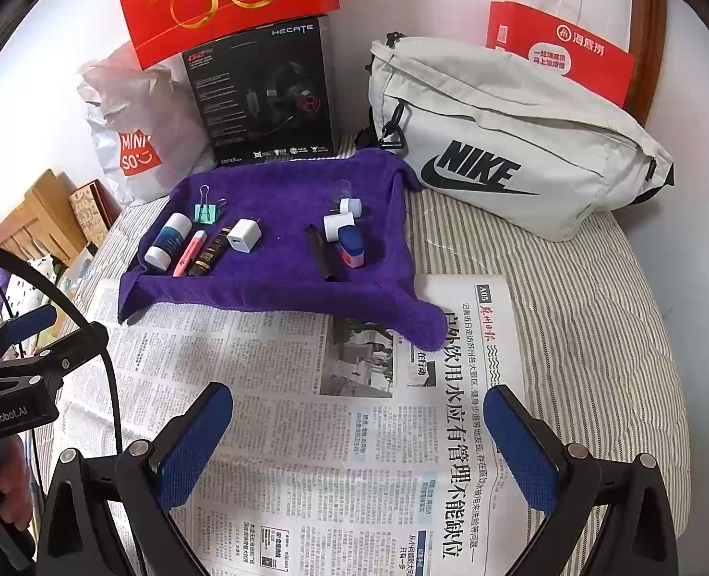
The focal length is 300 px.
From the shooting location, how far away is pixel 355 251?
27.3 cm

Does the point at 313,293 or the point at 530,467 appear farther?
the point at 313,293

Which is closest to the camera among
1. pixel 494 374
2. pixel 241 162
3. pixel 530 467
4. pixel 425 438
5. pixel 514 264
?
pixel 530 467

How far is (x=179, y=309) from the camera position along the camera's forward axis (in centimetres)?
29.2

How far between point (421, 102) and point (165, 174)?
40.3 cm

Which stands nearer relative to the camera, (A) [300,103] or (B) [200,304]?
(B) [200,304]

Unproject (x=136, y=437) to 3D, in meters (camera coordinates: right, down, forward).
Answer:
(-0.215, 0.142, 0.203)

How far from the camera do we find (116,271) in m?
0.346

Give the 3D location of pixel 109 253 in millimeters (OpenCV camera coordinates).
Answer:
(-418, -64, 374)

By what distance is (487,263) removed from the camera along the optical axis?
296 millimetres

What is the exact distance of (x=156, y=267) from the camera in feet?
1.040

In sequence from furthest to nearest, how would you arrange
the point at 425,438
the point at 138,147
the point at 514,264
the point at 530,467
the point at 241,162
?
the point at 241,162
the point at 138,147
the point at 514,264
the point at 425,438
the point at 530,467

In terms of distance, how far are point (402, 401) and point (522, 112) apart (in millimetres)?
322

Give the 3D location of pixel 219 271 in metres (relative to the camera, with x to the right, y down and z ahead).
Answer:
(-0.153, -0.019, 0.311)

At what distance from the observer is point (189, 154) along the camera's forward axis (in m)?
0.403

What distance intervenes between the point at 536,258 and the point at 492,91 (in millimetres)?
206

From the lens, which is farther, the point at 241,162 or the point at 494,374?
the point at 241,162

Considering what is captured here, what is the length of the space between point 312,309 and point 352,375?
70 millimetres

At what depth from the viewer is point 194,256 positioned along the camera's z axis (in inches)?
12.88

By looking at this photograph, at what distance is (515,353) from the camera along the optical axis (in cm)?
23.0

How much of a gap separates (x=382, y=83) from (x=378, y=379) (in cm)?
32.7

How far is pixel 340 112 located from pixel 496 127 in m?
0.293

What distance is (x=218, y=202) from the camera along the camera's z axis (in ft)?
1.281
